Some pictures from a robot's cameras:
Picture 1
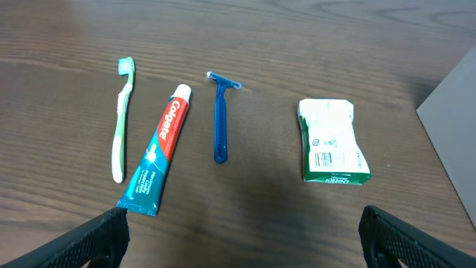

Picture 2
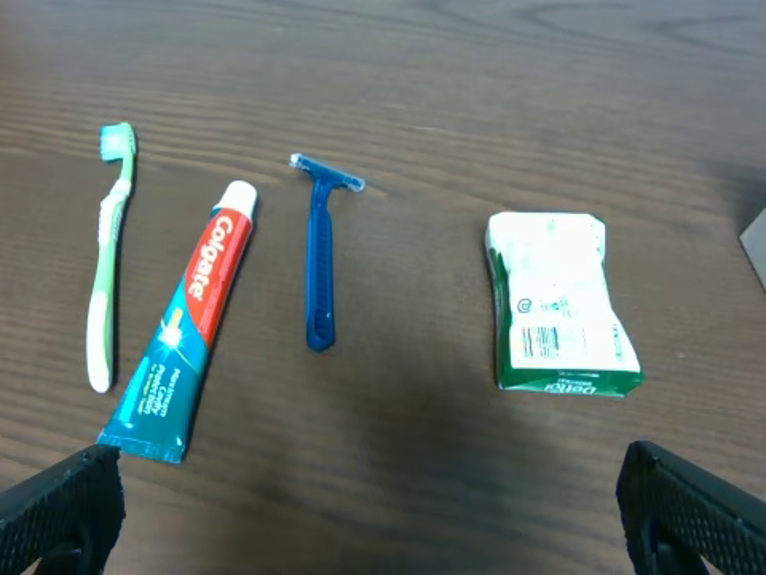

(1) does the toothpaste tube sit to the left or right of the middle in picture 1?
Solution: left
